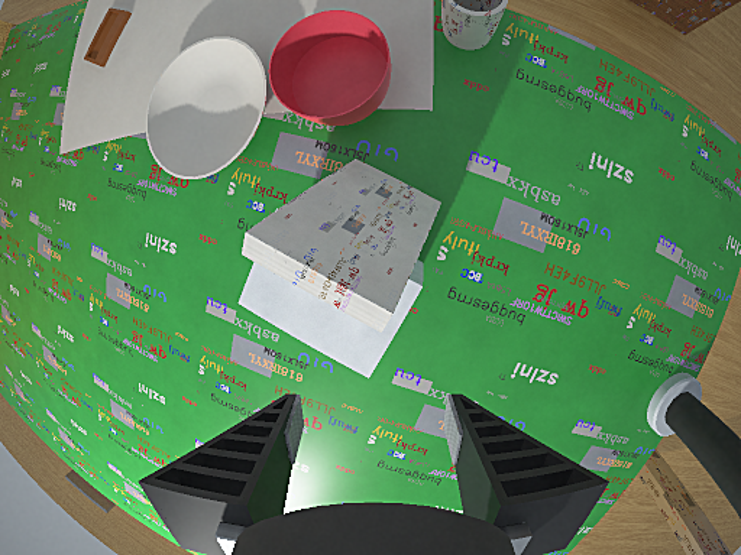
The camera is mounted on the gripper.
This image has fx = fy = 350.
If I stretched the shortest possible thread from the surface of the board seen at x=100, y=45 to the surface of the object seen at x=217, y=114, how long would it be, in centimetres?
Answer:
~18.7 cm
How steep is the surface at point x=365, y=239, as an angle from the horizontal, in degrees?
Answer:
~67°
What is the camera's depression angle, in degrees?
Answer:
~76°
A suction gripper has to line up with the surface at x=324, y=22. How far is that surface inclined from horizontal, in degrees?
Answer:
~87°
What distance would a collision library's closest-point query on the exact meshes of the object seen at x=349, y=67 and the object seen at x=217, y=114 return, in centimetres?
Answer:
~1.0 cm
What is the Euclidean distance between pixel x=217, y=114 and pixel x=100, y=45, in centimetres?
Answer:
~31.0 cm
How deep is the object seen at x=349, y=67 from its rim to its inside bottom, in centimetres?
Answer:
~4.8 cm
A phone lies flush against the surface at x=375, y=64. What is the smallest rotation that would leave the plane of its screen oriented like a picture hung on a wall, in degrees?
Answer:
~90°
